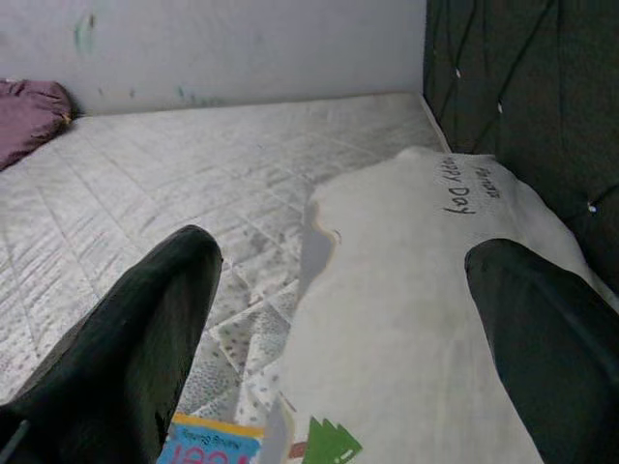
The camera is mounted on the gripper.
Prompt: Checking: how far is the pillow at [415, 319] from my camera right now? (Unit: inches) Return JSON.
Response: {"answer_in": 12.2}

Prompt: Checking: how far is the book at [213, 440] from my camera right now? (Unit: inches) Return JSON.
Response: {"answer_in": 16.7}

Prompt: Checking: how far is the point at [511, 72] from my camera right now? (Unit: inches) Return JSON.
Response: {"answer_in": 22.2}

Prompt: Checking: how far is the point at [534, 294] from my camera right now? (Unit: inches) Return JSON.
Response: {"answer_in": 3.0}

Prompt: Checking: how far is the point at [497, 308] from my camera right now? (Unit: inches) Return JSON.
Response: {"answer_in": 3.6}

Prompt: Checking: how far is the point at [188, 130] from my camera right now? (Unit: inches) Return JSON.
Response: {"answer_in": 48.0}

